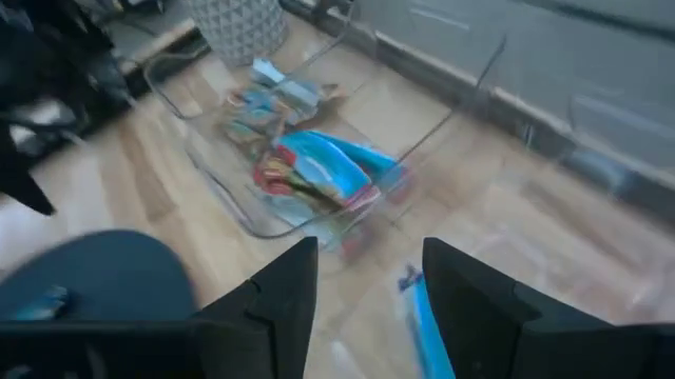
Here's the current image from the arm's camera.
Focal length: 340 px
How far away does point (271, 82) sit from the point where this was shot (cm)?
44 centimeters.
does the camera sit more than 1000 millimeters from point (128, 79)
No.
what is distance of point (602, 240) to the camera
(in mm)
264 millimeters.
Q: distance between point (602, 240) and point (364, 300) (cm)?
19 centimeters.
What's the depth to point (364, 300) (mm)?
289 millimeters.
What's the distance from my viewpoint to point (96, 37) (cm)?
59 centimeters.
